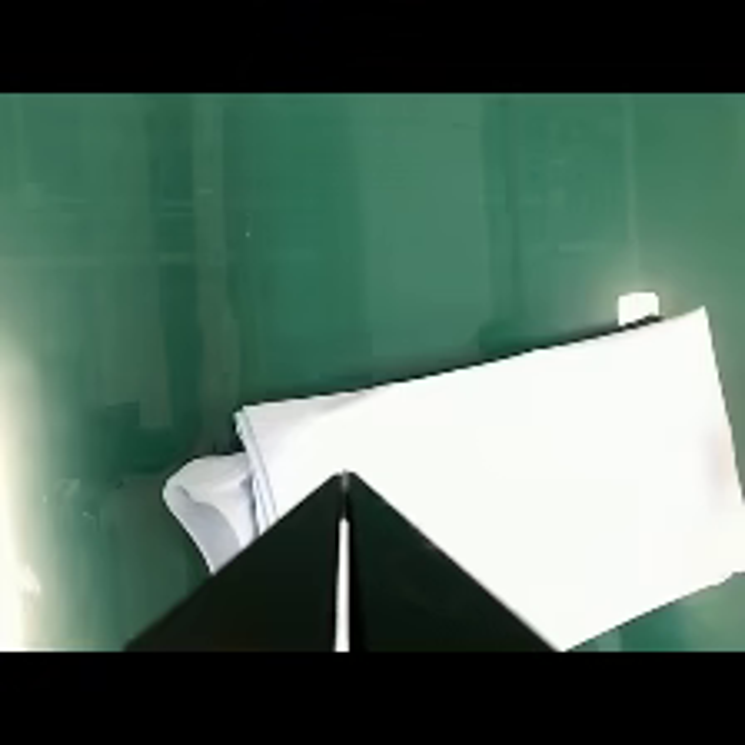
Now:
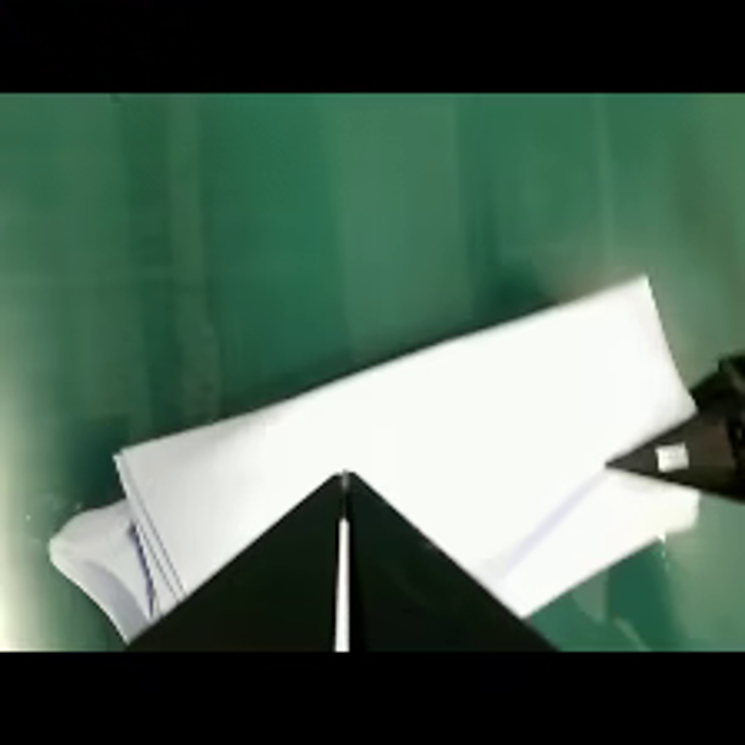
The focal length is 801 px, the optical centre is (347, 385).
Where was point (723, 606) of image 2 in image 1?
out of view
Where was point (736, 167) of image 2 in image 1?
out of view
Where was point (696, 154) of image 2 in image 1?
out of view
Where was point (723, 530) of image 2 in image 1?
out of view
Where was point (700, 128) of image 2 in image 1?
out of view
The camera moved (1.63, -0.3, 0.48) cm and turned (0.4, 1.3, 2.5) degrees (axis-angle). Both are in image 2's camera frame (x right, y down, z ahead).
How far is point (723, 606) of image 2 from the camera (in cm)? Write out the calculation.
Match in image 1: out of view, so can't triangulate
Depth: about 55.9 cm
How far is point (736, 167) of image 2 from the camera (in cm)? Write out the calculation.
Match in image 1: out of view, so can't triangulate
Depth: about 59.7 cm
